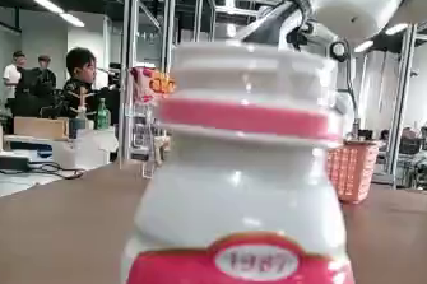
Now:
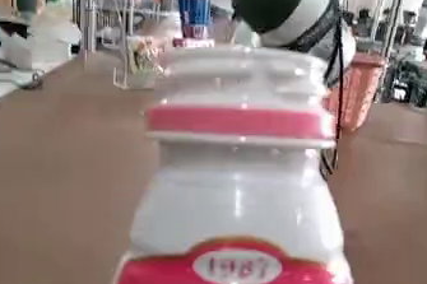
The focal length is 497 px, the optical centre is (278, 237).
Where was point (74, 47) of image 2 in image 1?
[112, 155]
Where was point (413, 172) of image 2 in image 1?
[406, 226]
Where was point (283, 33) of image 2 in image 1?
hidden
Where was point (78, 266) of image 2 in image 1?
[93, 266]
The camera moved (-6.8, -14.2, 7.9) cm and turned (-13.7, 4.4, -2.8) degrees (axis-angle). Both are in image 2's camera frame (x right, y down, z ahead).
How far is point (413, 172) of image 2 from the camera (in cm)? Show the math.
Match in image 1: (406, 226)
Lens distortion: small
With the camera's turn undone = (406, 226) rotated by (13.7, -4.4, 2.8) degrees = (373, 111)
Disparity in y = 111 - 172 = -61 px
Pixels from centre = 111 - 237 = -126 px
Depth = (focal length × move down - pixels from centre × move ahead) / disparity = (497 × (-14.2) - (-126) × 7.9) / (-61) = (-7057.4 - (-995.4)) / (-61) = -6062 / (-61) = 99.4 cm
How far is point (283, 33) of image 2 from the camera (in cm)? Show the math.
Match in image 1: hidden, so can't triangulate
Depth by eye ≈ 54.1 cm
